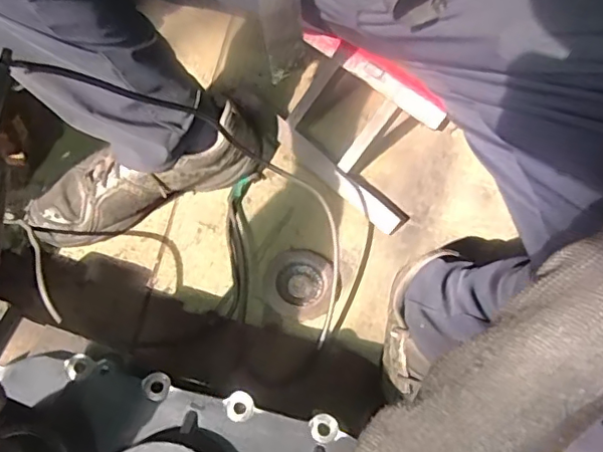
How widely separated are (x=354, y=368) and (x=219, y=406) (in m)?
0.213

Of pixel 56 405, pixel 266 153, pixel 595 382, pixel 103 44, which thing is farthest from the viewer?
pixel 266 153

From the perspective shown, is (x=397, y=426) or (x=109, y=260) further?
(x=109, y=260)

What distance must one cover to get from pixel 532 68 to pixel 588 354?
0.245 meters

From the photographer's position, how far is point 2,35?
0.463m

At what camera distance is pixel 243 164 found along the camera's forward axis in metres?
0.715

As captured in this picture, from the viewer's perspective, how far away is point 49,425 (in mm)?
430

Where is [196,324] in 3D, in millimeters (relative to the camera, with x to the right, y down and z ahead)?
(-122, 115, 645)

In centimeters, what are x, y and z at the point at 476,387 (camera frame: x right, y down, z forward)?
(3.1, 2.9, 10.3)

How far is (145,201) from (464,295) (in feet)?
1.292

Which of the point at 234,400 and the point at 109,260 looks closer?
the point at 234,400

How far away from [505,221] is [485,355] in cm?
66.6

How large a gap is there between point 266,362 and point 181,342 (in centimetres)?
10.0

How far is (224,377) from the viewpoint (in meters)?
0.619

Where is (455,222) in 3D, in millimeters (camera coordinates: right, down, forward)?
(193, -4, 722)

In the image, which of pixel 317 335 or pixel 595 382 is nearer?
pixel 595 382

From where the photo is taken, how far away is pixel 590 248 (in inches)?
4.26

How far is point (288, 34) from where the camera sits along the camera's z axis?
449mm

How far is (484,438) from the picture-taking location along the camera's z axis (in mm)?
100

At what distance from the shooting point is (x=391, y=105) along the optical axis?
2.257 feet

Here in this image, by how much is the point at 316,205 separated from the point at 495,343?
619 millimetres

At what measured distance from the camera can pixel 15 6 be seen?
0.441 meters

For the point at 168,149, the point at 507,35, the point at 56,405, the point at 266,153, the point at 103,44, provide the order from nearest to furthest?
1. the point at 507,35
2. the point at 56,405
3. the point at 103,44
4. the point at 168,149
5. the point at 266,153
